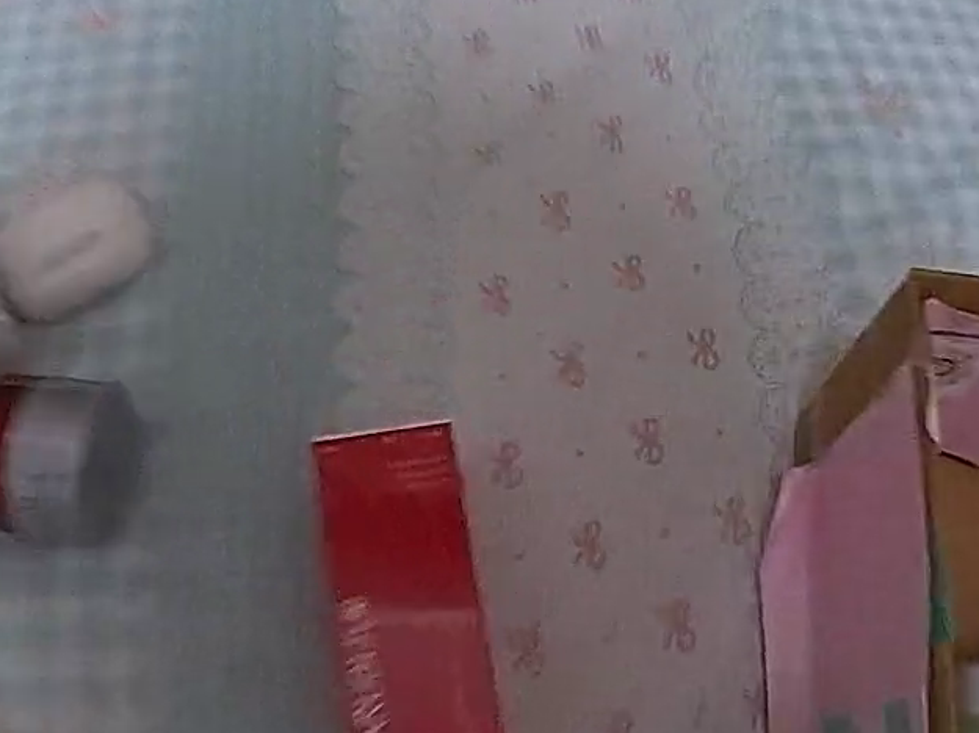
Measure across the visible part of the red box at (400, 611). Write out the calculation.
True size: about 3.9 cm
Edge pixels: (334, 621), (480, 601)
Size in pixels = sqrt((480 - 334)^2 + (621 - 601)^2) = 147 px
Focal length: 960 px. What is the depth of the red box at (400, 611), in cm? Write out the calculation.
Distance = focal length * true size / size in pixels = 960 * 3.9 / 147 = 25.5 cm
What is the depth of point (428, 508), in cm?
25.9
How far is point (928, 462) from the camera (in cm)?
19.2
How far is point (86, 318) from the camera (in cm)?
32.6
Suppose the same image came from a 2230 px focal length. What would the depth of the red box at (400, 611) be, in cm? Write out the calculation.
Distance = focal length * true size / size in pixels = 2230 * 3.9 / 147 = 59.2 cm
